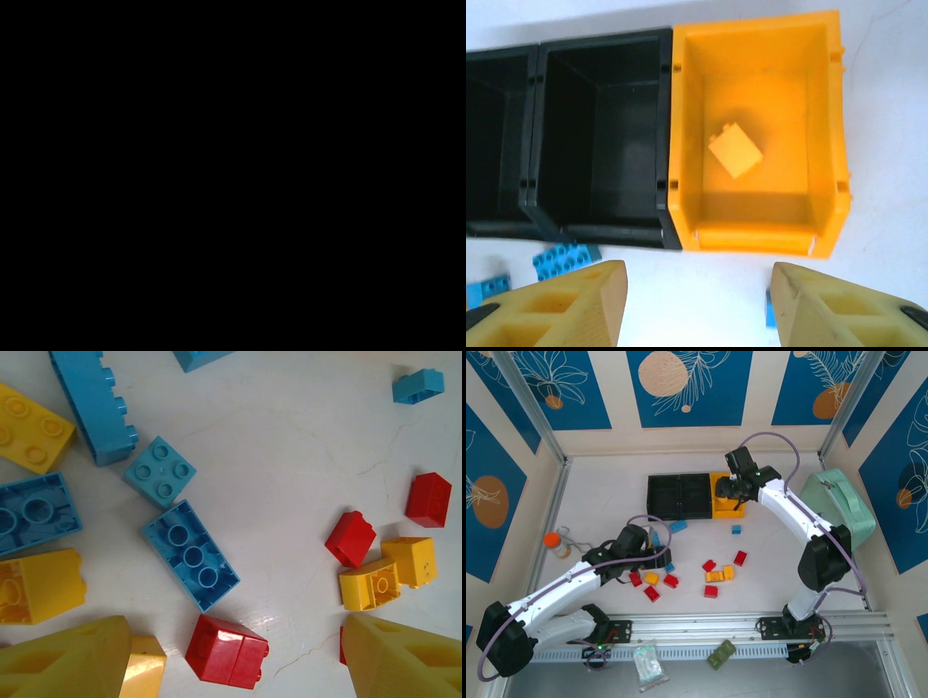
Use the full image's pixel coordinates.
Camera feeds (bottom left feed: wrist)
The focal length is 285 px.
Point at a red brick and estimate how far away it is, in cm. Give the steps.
Location: (227, 650)
Edge pixels: (190, 642), (261, 666)
Span in the image = sqrt((261 - 190)^2 + (666 - 642)^2) = 75 px
Actual span: about 4.8 cm
Distance from the camera = focal length * actual span / span in the image = 285 * 4.8 / 75 = 18.2 cm
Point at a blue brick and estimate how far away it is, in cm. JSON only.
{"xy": [191, 555], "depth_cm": 17.9}
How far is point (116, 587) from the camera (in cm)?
17.3
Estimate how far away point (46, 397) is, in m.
0.160
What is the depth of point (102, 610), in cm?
17.0
